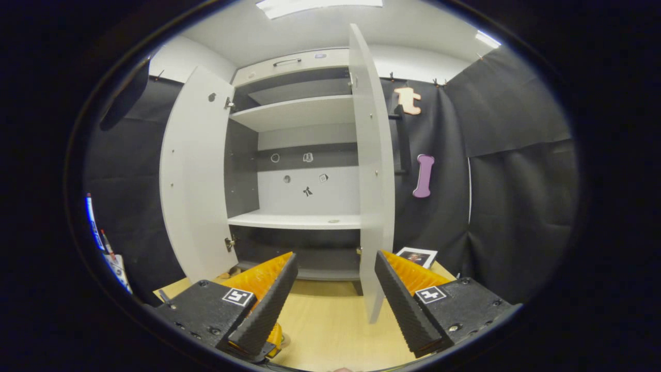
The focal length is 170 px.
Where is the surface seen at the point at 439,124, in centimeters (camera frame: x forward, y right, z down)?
(84.9, 71.6, -49.3)

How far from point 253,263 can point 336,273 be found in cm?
32.2

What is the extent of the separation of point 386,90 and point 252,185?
1.071 metres

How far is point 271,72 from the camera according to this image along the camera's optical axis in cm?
42.9

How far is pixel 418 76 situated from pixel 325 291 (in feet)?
5.602

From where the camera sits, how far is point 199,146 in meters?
0.344

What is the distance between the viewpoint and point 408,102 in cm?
87.7

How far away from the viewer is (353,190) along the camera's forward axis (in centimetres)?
72.7

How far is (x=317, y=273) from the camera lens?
1.728ft

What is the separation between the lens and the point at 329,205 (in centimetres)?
73.9

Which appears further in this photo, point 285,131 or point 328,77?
point 285,131

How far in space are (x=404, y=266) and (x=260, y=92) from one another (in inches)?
30.79

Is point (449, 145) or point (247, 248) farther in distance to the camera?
point (449, 145)

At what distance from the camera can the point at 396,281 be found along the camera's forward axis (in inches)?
3.51

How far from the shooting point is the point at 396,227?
0.893m

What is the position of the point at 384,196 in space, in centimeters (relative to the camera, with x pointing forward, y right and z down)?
(19.2, 6.4, 0.9)

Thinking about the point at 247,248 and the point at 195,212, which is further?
the point at 247,248

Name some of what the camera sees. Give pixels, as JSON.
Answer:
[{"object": "shelves", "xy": [294, 221]}]
